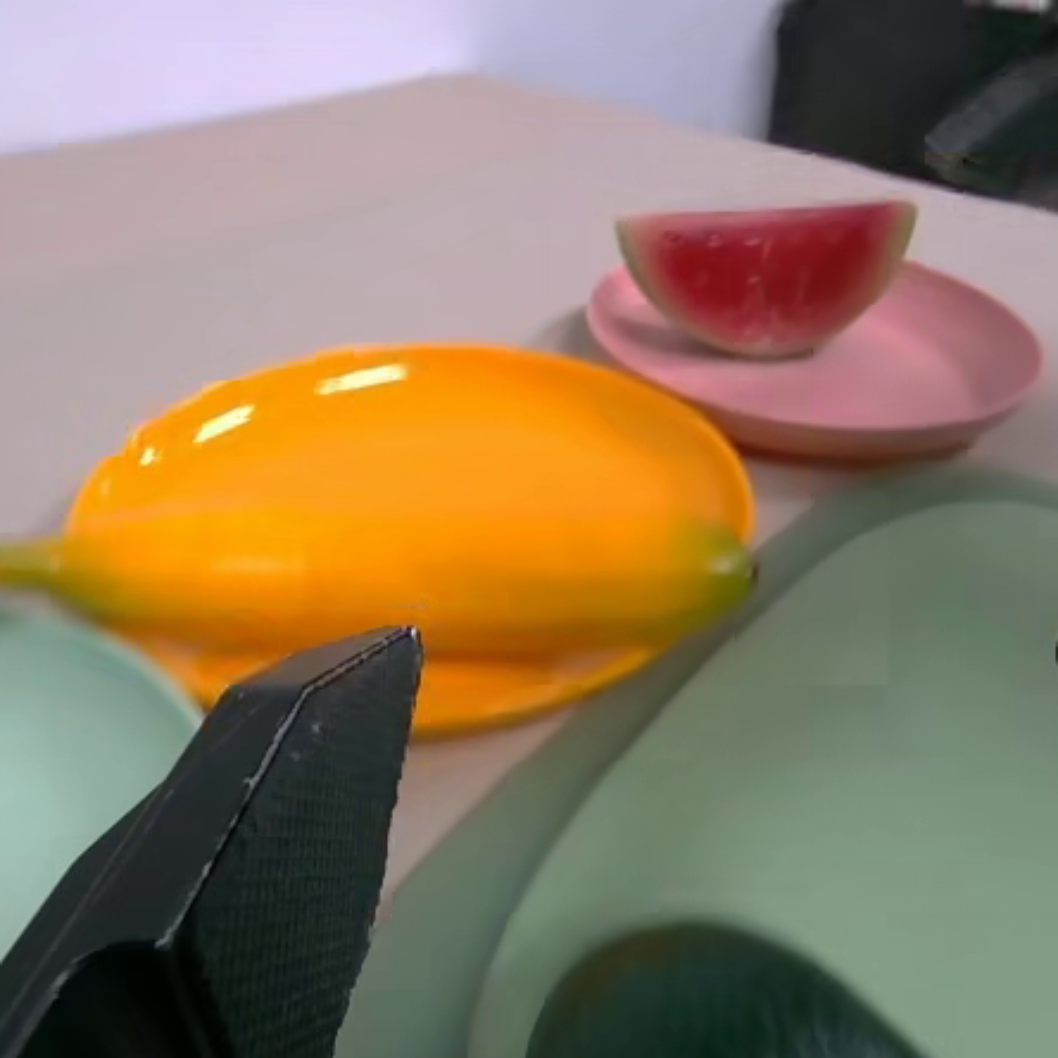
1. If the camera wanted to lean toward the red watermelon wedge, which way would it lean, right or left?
Right.
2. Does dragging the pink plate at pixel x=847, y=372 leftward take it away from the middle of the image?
No.
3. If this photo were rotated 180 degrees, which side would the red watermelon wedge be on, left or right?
Left.
